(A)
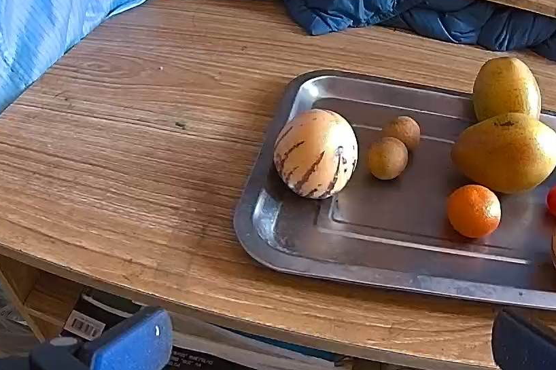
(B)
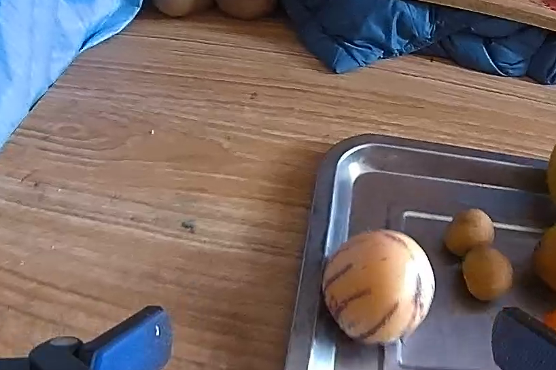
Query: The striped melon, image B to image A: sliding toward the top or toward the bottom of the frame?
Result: Toward the top
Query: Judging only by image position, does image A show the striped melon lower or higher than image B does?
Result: Higher
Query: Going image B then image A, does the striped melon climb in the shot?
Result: Yes
